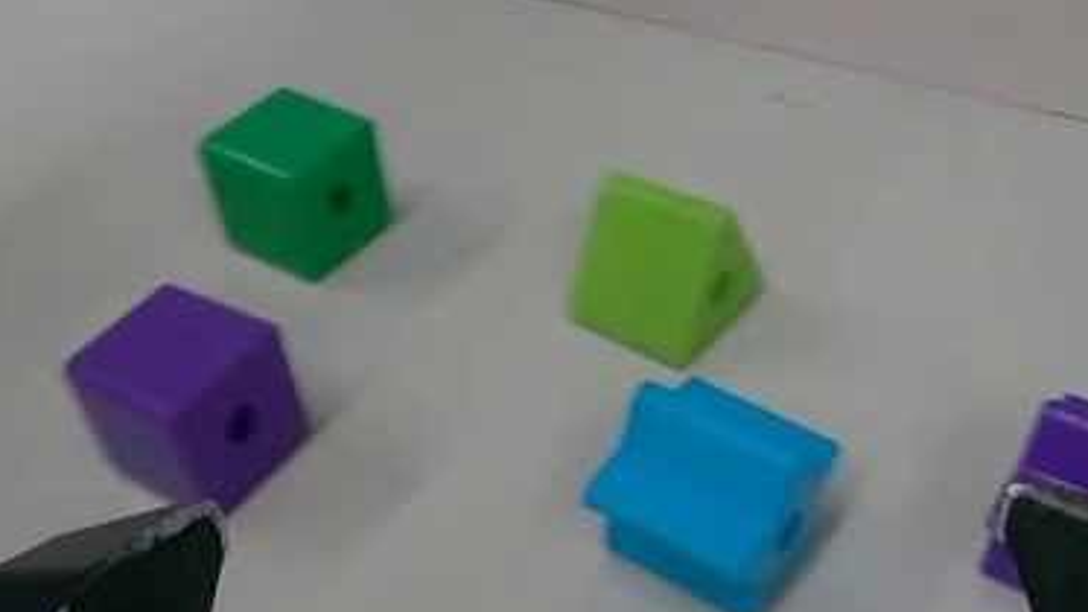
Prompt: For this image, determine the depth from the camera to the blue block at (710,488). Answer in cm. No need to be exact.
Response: 18cm.

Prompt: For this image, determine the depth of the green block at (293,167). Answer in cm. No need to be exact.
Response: 24cm.

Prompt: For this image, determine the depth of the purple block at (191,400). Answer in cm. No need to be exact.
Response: 19cm.

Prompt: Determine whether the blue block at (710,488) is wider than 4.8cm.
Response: no

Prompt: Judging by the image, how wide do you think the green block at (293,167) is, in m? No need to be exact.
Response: That'd be about 0.04m.

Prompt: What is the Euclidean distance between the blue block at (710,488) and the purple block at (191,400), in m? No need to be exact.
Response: Close to 0.09m.

